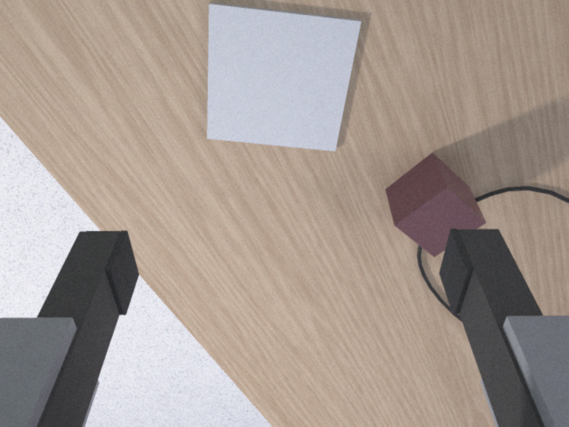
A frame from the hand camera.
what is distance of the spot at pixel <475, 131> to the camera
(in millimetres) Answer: about 383 mm
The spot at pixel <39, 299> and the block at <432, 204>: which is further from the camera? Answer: the spot at pixel <39, 299>
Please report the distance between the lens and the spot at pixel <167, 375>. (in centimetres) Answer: about 215 cm
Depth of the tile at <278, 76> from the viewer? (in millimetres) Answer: about 353 mm
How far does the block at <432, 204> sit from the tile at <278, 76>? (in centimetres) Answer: about 14 cm
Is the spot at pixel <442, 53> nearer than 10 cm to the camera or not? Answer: no
